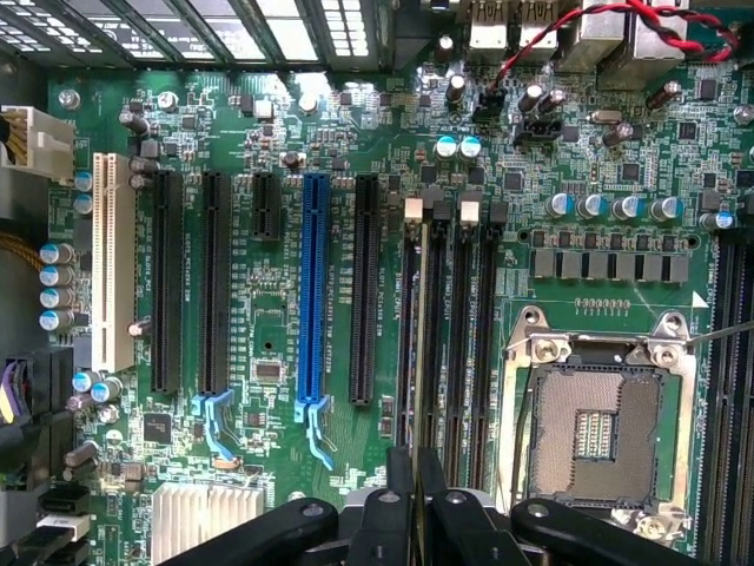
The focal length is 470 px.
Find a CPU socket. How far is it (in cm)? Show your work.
Location: (607, 430)
Edge pixels: (593, 504), (598, 365)
Apparent size = sqrt((598 - 593)**2 + (504 - 365)**2) = 139 px
Physical size ~ 5.8 cm
Depth = focal length * physical size / apparent size = 470 * 5.8 / 139 = 19.6 cm
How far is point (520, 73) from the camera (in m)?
0.183
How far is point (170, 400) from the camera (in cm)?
19.7
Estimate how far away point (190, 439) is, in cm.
19.7
